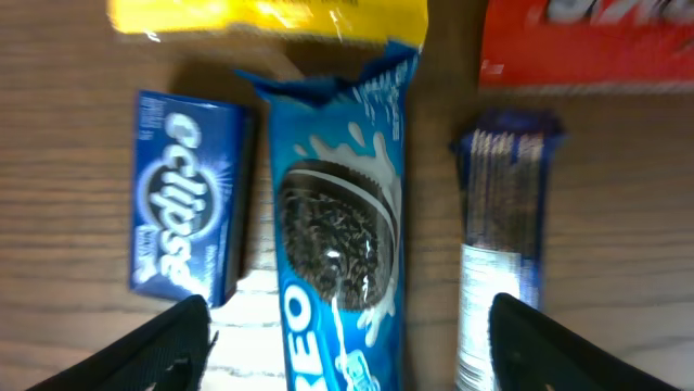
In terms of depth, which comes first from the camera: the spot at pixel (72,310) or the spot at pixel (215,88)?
spot at pixel (215,88)

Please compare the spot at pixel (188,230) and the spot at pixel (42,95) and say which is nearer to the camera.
spot at pixel (188,230)

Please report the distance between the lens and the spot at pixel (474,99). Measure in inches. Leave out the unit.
5.1

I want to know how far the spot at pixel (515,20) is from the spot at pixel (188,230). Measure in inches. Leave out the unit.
5.3

